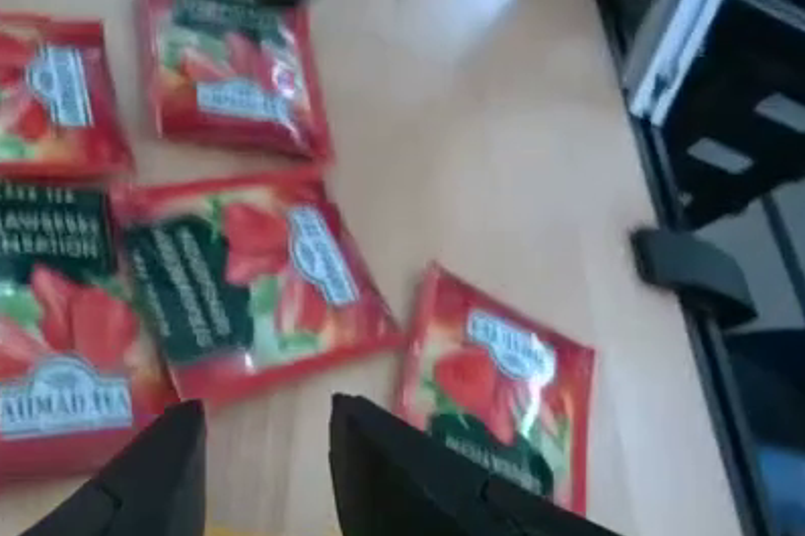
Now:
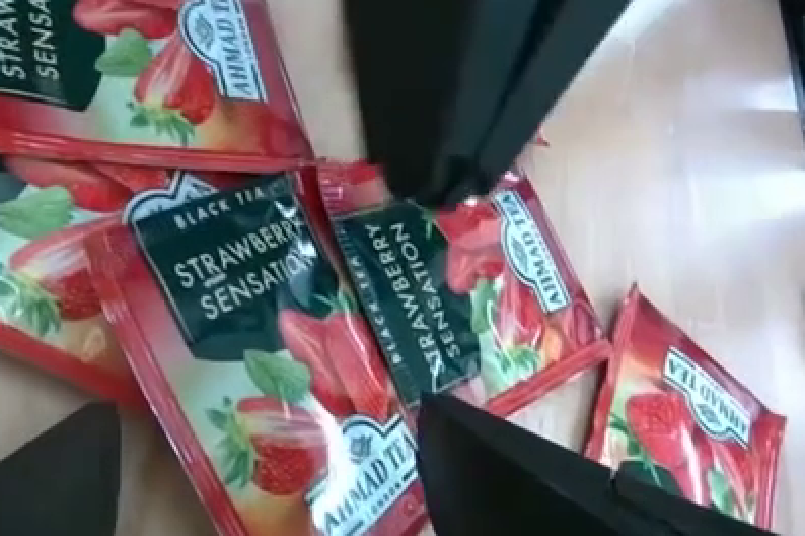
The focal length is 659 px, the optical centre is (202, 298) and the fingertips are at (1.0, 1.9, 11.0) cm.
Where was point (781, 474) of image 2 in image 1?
[598, 397]
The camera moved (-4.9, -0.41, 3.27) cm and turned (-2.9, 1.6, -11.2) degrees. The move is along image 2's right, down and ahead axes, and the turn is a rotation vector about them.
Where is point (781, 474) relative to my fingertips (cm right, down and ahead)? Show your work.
In image 1: (598, 397)
Lens distortion: small
Without the rotation = (598, 397) rotated by (2.9, -1.6, 11.2) degrees = (547, 433)
Parallax in x = 547 - 781 = -234 px
Pixels from centre = 547 - 202 = 345 px
Depth = (focal length * move right - pixels from centre * move ahead) / parallax = (659 * (-4.9) - 345 * 3.27) / (-234) = (-3229.1 - 1128.15) / (-234) = -4357.25 / (-234) = 18.6 cm
Right of the camera: about 16.6 cm
Down from the camera: about 5.0 cm
From the fingertips = (right, down, depth) - fingertips = (16.6, 5.0, 18.6) - (1.0, 1.9, 11.0) = (15.6, 3.1, 7.6) cm
Is that point where the fingertips would close? no
